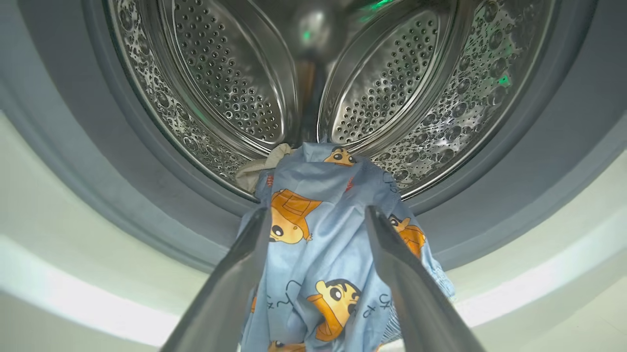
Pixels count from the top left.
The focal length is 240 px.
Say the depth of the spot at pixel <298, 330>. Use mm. around 150 mm
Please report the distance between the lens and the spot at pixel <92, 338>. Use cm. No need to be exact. around 14 cm
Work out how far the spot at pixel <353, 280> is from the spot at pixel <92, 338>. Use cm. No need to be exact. around 17 cm
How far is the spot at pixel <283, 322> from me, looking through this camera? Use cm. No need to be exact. around 14 cm
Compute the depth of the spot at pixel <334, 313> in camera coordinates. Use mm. around 141 mm
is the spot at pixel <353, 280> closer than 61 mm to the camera no
